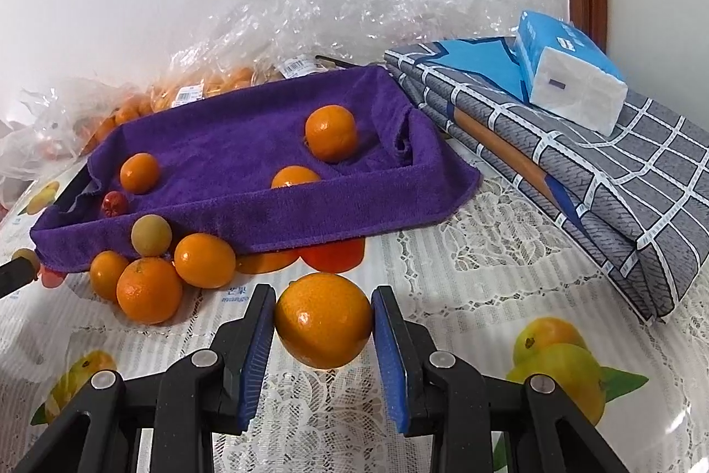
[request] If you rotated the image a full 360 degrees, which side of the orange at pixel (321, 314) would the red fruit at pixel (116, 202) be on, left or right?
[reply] left
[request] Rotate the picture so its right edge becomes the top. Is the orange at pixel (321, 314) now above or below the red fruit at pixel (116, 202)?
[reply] above
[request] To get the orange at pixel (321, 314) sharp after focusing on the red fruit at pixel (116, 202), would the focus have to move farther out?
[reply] no
